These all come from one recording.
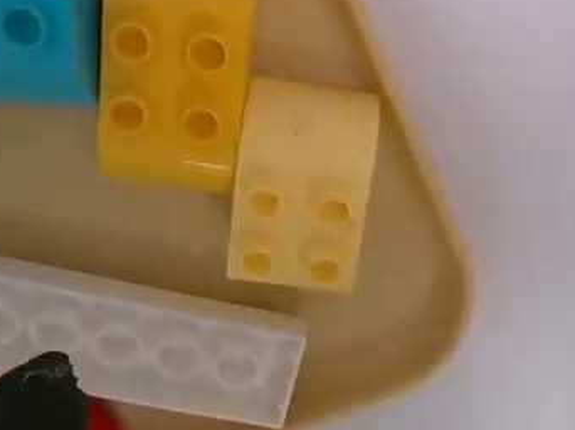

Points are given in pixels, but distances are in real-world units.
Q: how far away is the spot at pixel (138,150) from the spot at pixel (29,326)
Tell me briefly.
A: Best guess: 6.3 centimeters.
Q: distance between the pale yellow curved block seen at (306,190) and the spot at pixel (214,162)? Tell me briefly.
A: Close to 2.2 centimeters.
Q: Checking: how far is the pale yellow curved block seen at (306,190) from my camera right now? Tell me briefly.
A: 15.5 centimeters, roughly.
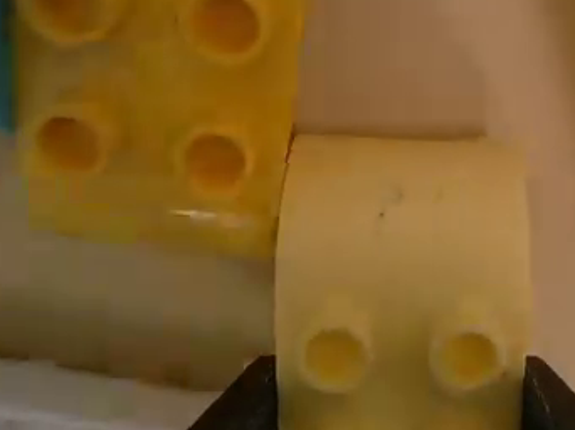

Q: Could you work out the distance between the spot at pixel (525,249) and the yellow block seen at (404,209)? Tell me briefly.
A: 1.6 centimeters
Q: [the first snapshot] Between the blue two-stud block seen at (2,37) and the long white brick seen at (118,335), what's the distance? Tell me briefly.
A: Around 8.3 centimeters, point to point.
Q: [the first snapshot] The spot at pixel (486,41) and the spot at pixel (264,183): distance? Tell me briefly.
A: I'd say 6.7 centimeters.
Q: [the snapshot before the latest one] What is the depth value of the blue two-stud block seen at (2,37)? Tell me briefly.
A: Around 13.9 centimeters.
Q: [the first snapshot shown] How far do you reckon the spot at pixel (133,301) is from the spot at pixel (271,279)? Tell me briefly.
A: Straight line: 4.0 centimeters.
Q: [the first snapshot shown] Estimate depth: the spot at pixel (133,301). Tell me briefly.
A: Looks like 18.3 centimeters.
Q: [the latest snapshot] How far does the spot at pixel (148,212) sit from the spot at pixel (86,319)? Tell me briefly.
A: About 4.4 centimeters apart.
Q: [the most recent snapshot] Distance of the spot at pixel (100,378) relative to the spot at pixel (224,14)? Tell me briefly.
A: Around 7.2 centimeters.
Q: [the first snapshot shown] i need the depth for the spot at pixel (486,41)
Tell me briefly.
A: 16.0 centimeters.
